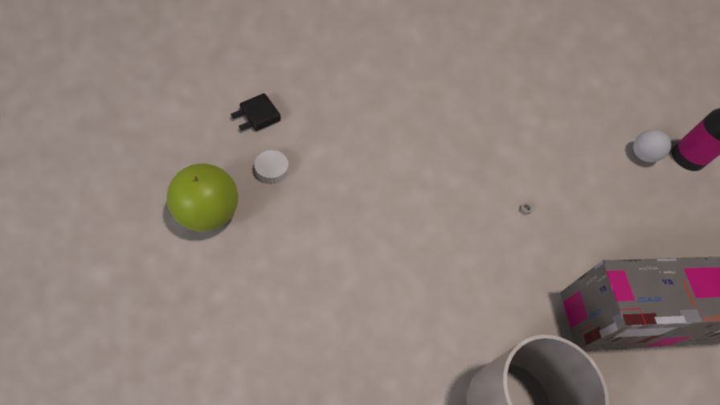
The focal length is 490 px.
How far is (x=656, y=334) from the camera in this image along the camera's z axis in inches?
18.98

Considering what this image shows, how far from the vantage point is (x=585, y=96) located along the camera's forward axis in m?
0.712

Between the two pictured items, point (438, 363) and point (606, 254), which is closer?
point (438, 363)

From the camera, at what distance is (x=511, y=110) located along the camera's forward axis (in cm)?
68.5

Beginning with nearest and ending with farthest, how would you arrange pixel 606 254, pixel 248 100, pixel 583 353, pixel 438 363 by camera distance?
pixel 583 353 → pixel 438 363 → pixel 606 254 → pixel 248 100

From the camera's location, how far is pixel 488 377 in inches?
17.21

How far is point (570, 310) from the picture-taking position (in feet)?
1.749

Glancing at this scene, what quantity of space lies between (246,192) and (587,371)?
1.309 ft

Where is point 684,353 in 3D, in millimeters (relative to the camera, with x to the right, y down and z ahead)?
(352, 163, 534)

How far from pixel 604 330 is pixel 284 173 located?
37.9 cm

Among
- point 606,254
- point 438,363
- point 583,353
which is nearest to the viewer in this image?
point 583,353

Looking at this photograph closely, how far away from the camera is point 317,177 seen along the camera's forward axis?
60.2 centimetres

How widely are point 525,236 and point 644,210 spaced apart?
0.169 m

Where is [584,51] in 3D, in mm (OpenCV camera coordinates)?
(346, -232, 758)

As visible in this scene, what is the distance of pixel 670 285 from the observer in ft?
1.532

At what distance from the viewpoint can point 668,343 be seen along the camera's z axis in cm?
52.5

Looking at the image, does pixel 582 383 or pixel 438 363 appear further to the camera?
pixel 438 363

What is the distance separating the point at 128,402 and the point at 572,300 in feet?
1.504

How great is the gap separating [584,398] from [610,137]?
38.8 centimetres

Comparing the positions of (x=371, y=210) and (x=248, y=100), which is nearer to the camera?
(x=371, y=210)

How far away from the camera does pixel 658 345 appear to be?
1.746 ft

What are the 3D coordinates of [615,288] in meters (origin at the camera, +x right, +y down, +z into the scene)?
(0.239, 0.080, 0.460)

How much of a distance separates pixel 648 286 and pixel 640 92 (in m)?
0.381
